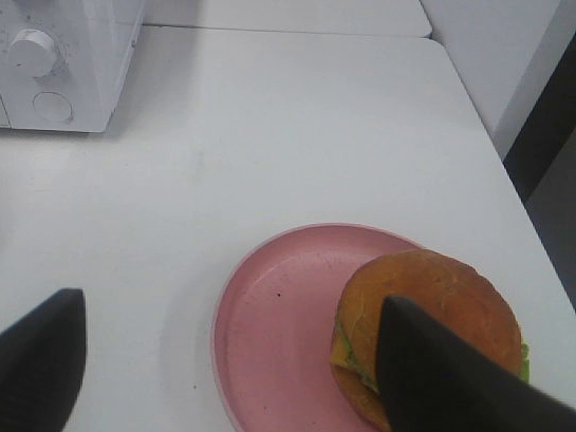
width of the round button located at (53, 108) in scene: 3.5 centimeters
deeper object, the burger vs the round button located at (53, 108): the round button
